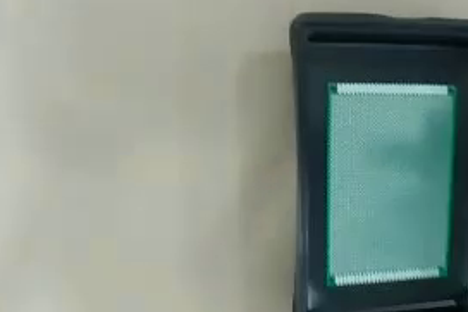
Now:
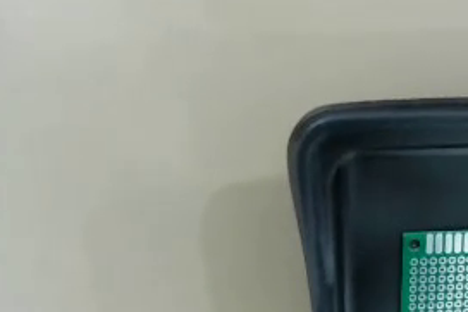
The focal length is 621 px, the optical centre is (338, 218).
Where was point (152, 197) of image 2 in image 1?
[224, 55]
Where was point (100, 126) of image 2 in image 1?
[205, 20]
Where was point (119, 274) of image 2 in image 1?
[202, 92]
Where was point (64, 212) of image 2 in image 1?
[180, 59]
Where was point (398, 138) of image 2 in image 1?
[341, 28]
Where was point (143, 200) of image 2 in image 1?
[220, 56]
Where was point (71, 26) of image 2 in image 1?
out of view
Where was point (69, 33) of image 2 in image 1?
out of view
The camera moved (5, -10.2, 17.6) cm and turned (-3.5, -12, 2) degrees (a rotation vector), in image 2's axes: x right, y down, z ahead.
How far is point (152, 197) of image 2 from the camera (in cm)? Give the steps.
Same point in image 1: (224, 55)
Lens distortion: too large to triangulate
Depth by eye ≈ 15.0 cm
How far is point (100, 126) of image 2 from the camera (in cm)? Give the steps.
Same point in image 1: (205, 20)
Lens distortion: too large to triangulate
Depth by eye ≈ 14.4 cm
